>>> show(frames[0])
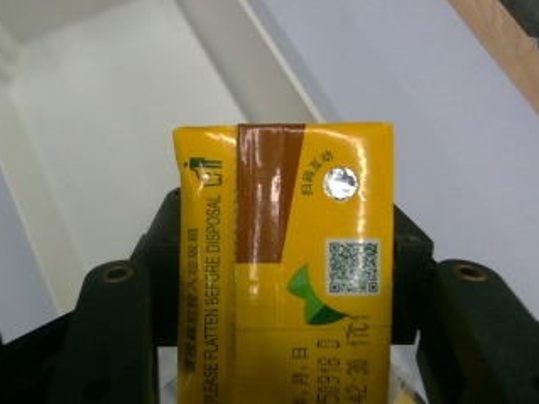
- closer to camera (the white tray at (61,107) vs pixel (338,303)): pixel (338,303)
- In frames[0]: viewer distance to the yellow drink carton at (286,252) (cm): 7
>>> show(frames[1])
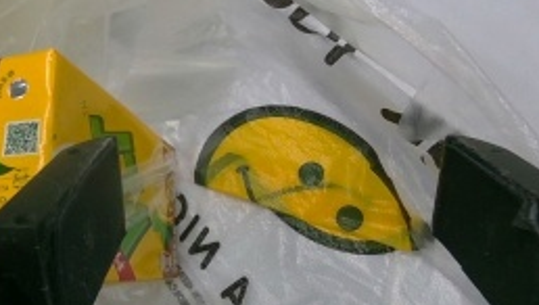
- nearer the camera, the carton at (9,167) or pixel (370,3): carton at (9,167)
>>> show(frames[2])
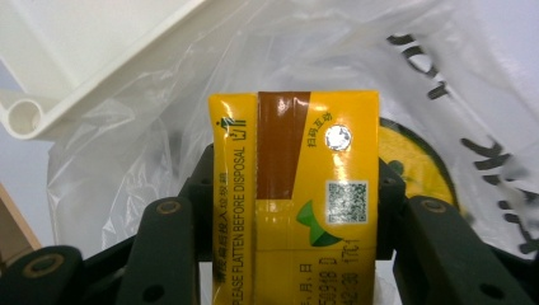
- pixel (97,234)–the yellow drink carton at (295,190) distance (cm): 14
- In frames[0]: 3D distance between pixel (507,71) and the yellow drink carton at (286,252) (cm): 40
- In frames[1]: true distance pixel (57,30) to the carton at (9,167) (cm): 11
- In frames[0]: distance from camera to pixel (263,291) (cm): 7
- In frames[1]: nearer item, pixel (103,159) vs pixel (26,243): pixel (26,243)
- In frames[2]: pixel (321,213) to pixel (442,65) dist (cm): 16
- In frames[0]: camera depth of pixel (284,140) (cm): 7
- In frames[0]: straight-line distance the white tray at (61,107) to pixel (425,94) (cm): 32
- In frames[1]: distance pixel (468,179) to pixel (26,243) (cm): 8
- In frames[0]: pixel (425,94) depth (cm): 34
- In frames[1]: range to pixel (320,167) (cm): 21
